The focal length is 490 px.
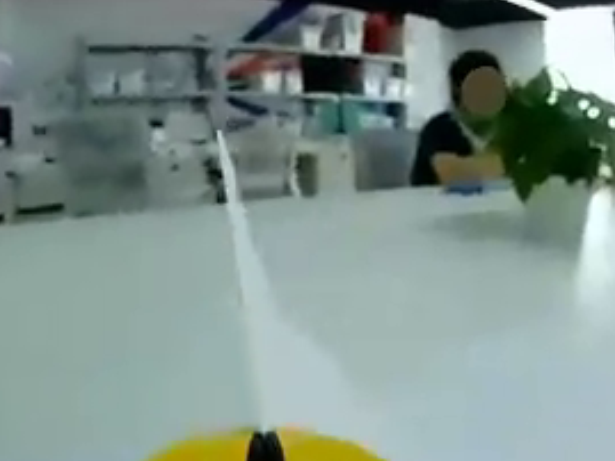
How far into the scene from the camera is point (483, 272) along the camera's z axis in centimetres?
70.0

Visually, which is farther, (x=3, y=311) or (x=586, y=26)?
(x=586, y=26)

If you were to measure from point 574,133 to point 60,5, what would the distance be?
16.821ft

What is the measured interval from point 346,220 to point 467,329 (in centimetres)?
56.9

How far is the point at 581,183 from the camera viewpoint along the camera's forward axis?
2.641ft

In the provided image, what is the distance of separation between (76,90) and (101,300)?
185.67 inches

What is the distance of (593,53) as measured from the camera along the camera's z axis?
481.1 centimetres

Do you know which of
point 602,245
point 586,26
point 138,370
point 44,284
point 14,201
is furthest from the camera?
point 586,26

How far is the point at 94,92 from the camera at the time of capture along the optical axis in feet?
14.949

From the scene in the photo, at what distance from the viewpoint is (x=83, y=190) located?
5.580 ft

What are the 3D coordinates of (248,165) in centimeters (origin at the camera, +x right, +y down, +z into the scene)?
(-38.9, -43.1, 315.7)

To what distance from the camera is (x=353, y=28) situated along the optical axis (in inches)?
231.04

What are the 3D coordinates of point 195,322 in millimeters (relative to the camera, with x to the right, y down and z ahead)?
(-122, 102, 514)

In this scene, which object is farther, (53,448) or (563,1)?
(563,1)

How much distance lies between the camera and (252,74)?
5.362 m

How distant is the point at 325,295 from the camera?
607mm

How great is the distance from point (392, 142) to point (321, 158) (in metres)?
0.503

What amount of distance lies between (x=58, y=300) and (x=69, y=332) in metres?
0.110

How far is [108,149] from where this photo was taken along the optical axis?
1611mm

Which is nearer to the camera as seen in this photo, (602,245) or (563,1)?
(602,245)

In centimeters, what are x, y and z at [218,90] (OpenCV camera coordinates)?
(-97.7, -157.4, 518.4)

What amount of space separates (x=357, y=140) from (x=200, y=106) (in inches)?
94.95

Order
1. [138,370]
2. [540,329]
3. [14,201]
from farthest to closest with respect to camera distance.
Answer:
[14,201]
[540,329]
[138,370]
